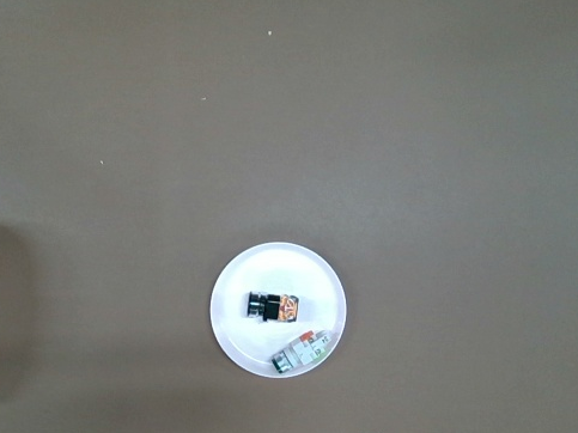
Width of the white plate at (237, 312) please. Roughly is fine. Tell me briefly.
186 mm wide.

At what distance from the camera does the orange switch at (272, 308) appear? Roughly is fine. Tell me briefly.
617 mm from the camera.

